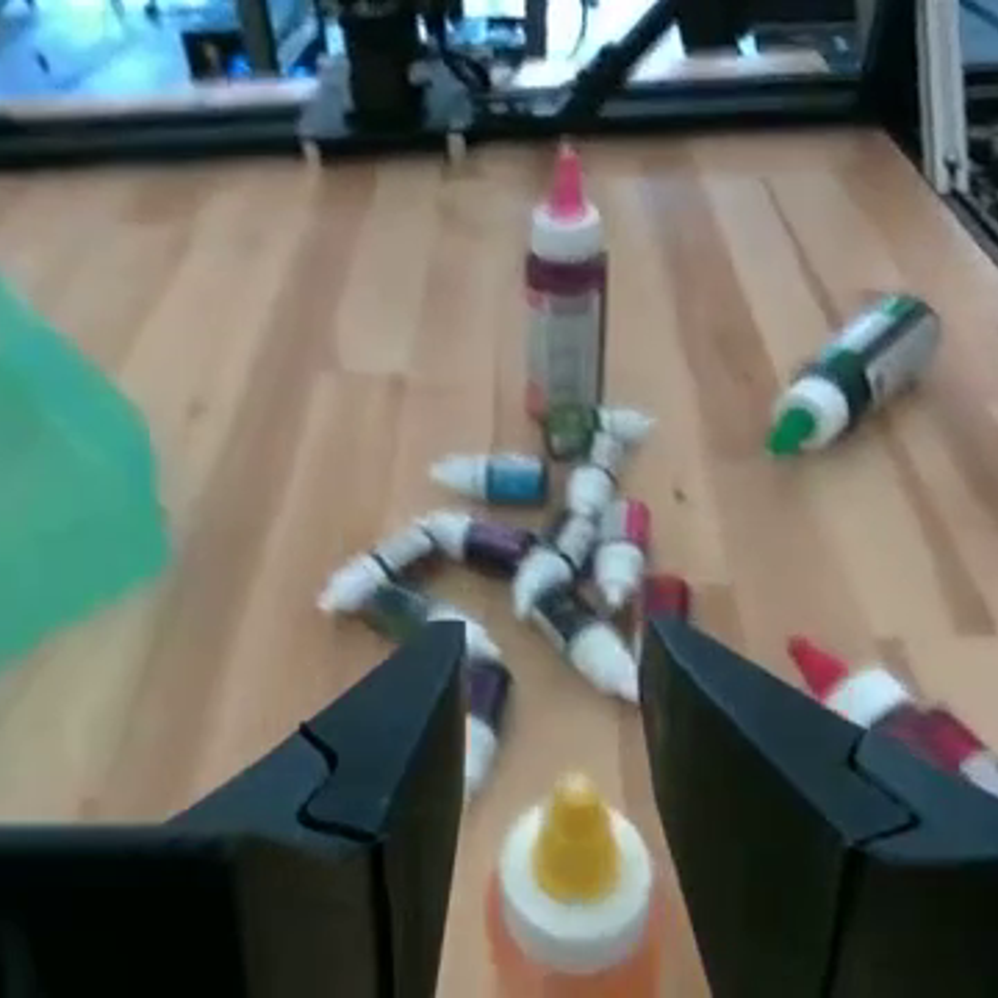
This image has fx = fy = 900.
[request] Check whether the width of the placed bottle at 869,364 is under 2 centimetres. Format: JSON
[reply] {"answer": false}
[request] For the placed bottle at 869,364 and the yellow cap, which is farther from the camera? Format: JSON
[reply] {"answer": "placed bottle"}
